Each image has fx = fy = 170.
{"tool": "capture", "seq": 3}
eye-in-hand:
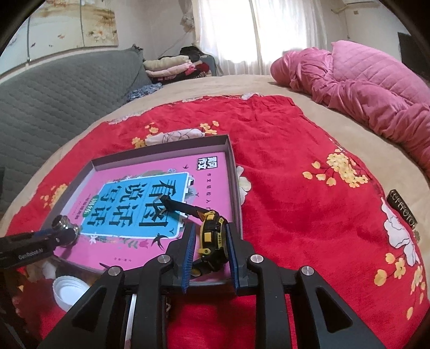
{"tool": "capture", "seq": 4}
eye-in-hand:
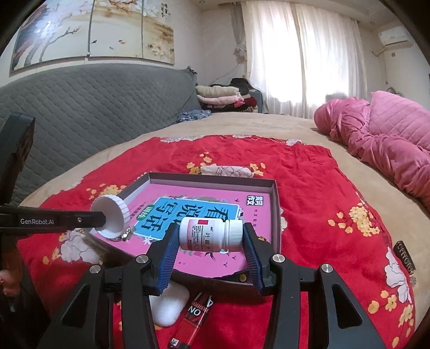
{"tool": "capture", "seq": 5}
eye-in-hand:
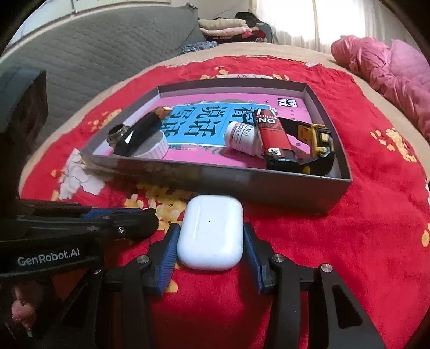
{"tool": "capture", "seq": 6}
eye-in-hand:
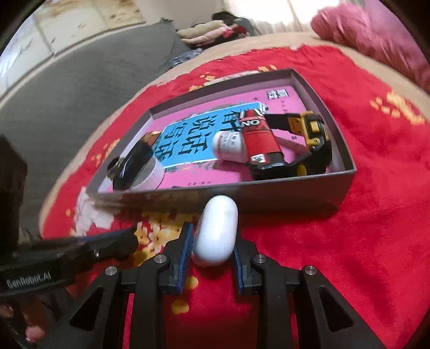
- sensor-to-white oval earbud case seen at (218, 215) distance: 3.7 in
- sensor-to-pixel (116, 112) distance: 27.2 in
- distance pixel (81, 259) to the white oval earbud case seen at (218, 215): 3.7 in
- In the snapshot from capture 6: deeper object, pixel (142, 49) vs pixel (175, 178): pixel (142, 49)
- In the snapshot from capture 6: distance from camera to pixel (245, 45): 30.0 in
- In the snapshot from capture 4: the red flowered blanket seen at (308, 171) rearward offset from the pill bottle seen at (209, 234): 11.3 in
